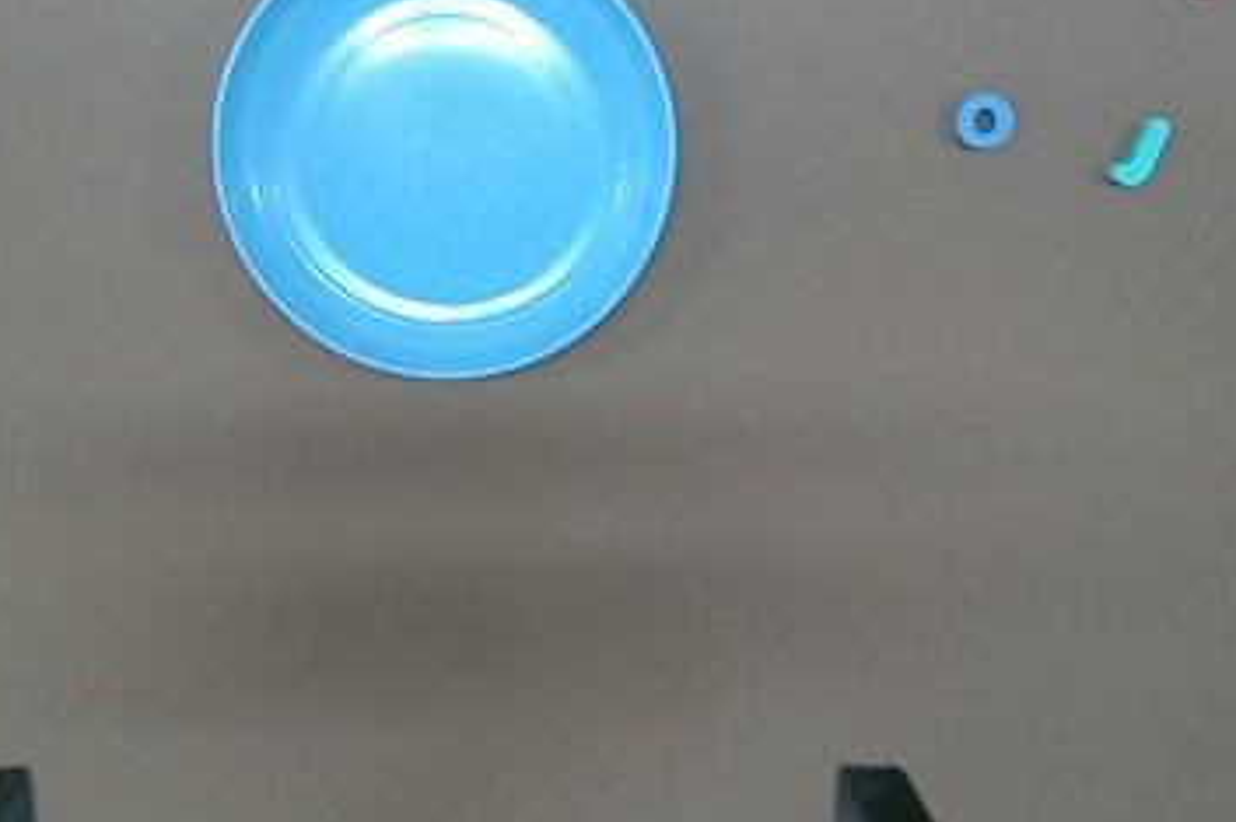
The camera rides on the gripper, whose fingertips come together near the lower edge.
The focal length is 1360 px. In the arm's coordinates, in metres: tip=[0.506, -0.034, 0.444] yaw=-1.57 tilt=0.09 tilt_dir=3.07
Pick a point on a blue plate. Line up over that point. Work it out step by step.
Blue plate: pixel (449, 131)
Going straight down, the gripper lands at: (509, 251)
Offset right in the image ≈ -0.025 m
Offset up in the image ≈ 0.053 m
Image right, in the arm's axes = (cos(yaw), sin(yaw)) = (cos(-1.57), sin(-1.57)) = (0.001, -1.000)
Image up, in the arm's axes = (-sin(yaw), cos(yaw)) = (1.000, 0.001)
Move = offset right * image right + offset up * image up = -0.025 * (0.001, -1.000) + 0.053 * (1.000, 0.001) = (0.053, 0.025) m
Target = tip + move = (0.506, -0.034) + (0.053, 0.025) = (0.559, -0.009) m
Length of the move = sqrt(0.053^2 + 0.025^2) = 0.059 m
Lined up before the move (within 0.02 m)? 0.059 >= 0.02, so no
